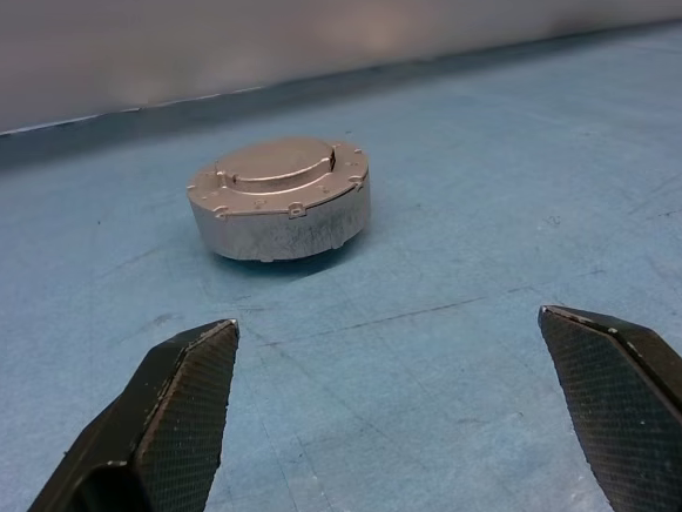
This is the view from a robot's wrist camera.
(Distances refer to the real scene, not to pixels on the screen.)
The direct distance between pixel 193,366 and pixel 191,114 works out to 421 mm.
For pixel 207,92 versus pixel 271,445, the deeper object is pixel 207,92.
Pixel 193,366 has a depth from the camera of 82 mm.
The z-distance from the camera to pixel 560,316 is 97 mm.
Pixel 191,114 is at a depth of 453 mm.
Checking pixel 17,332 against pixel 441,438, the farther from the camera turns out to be pixel 17,332.
